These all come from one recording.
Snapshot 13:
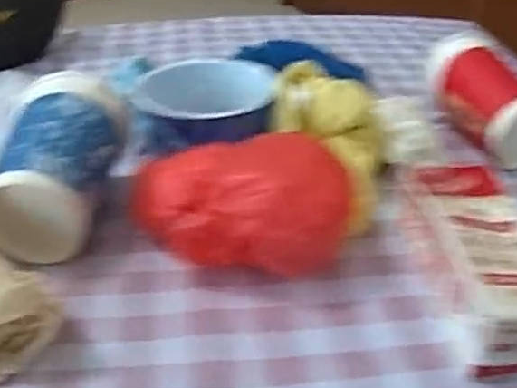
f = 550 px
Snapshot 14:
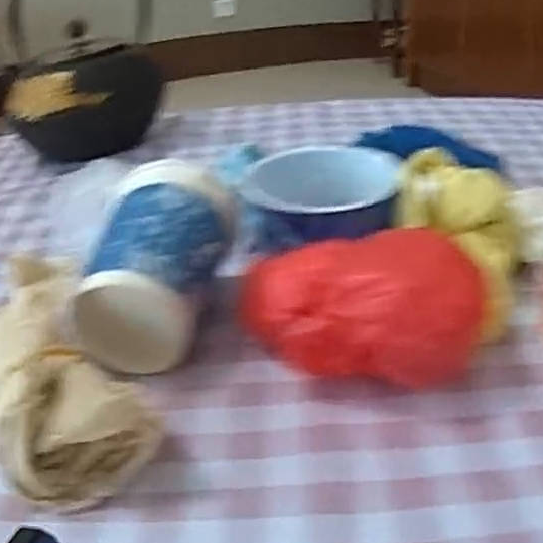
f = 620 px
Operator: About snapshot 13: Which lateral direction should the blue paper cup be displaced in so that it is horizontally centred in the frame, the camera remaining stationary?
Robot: Right
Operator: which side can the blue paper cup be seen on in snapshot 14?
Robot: Left
